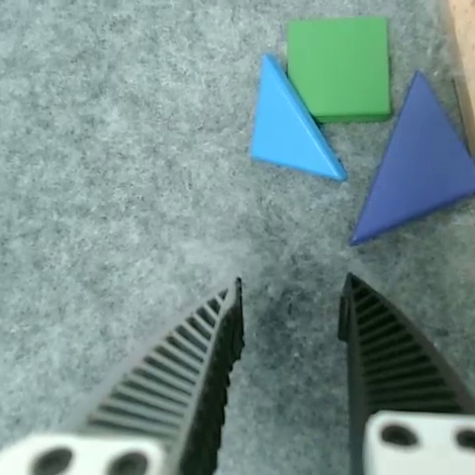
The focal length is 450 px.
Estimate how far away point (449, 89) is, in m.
0.16
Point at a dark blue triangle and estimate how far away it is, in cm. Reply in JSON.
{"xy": [419, 163], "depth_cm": 14.9}
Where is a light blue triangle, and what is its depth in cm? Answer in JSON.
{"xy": [289, 130], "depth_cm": 15.0}
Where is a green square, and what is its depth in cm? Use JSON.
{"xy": [339, 67], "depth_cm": 15.8}
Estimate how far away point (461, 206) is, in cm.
15.2
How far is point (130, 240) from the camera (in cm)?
15.9
